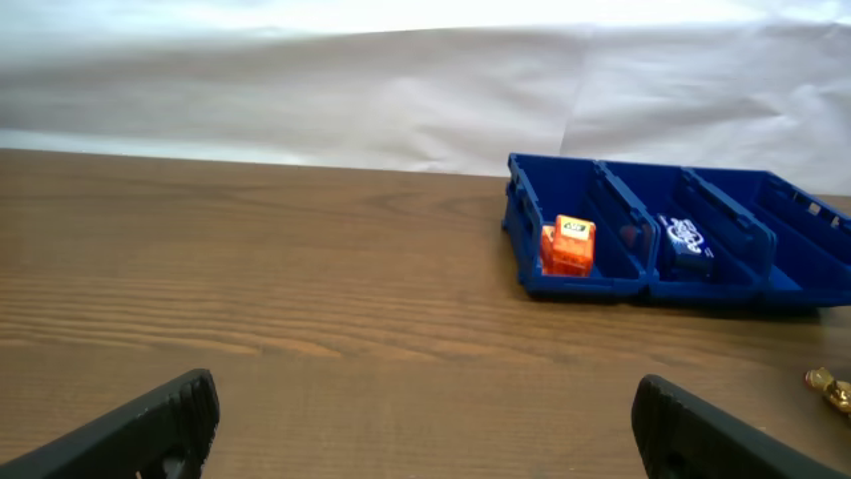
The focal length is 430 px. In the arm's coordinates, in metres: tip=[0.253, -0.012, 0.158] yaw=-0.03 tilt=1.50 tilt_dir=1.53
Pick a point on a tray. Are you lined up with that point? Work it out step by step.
Tray: pixel (665, 286)
Where the gripper would land if it went straight down: below the image
Error right in the image ≈ 0.215 m
Error up in the image ≈ 0.253 m
Image right, in the arm's axes = (cos(yaw), sin(yaw)) = (cos(-0.03), sin(-0.03)) = (1.000, -0.030)
Image up, in the arm's axes = (-sin(yaw), cos(yaw)) = (0.030, 1.000)
Move = error right * image right + error up * image up = 0.215 * (1.000, -0.030) + 0.253 * (0.030, 1.000) = (0.223, 0.247) m
Goal = tip + move = (0.253, -0.012) + (0.223, 0.247) = (0.476, 0.235) m
Distance to move = sqrt(0.223^2 + 0.247^2) = 0.333 m
Lined up (within 0.02 m)? 0.333 >= 0.02, so no
